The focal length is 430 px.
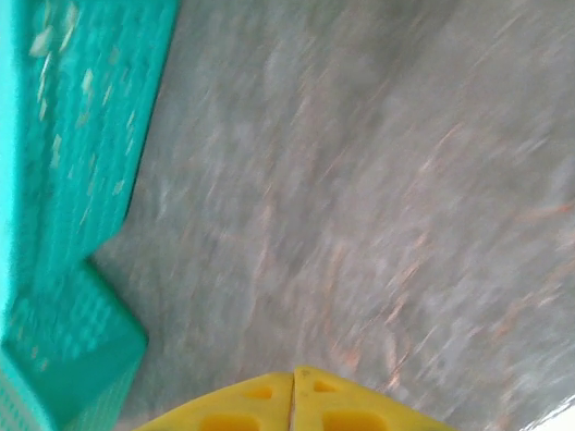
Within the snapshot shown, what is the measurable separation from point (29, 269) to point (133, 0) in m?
0.15

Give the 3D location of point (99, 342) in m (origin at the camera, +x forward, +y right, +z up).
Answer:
(0.329, -0.146, -0.099)

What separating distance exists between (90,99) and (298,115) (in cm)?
10.0

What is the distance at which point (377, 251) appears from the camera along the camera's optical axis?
0.21 m

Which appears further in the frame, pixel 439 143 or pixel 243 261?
pixel 243 261

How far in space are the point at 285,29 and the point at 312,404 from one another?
0.18 metres

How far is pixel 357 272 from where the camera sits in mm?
218

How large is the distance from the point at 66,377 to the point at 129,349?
0.185 ft

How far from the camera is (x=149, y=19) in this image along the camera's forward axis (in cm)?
21.5

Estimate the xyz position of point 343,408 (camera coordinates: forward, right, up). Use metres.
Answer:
(0.070, 0.009, -0.033)

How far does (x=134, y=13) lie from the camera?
20.3 cm

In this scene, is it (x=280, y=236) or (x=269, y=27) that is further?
(x=280, y=236)

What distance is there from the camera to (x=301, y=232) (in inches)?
9.15

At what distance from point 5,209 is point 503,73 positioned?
0.698 feet

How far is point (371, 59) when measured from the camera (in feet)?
0.60

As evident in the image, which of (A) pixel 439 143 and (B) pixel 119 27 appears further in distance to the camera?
(B) pixel 119 27

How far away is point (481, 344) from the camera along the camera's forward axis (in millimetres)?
188

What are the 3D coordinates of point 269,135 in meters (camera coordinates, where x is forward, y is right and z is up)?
(0.227, -0.009, 0.042)

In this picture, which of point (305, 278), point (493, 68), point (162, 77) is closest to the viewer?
point (493, 68)

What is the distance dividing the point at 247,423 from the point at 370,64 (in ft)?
0.51

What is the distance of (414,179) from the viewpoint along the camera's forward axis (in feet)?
0.61

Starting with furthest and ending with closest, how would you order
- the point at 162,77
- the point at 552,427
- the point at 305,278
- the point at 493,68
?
the point at 162,77 → the point at 305,278 → the point at 552,427 → the point at 493,68

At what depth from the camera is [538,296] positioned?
0.552 ft
